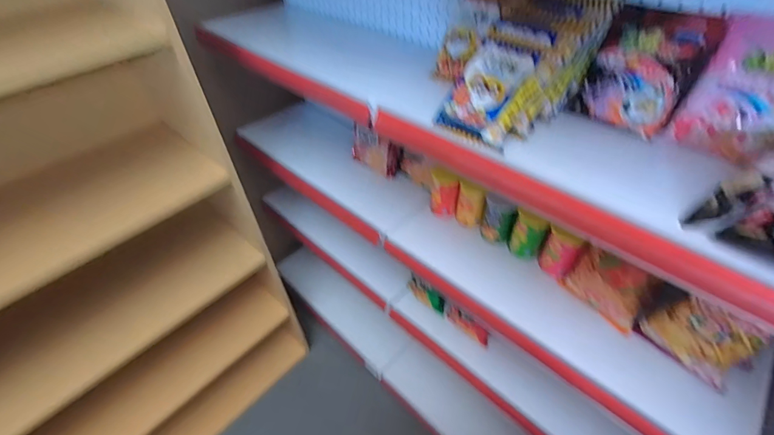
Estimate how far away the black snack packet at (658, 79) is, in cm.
53.1
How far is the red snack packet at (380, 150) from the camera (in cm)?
100.1
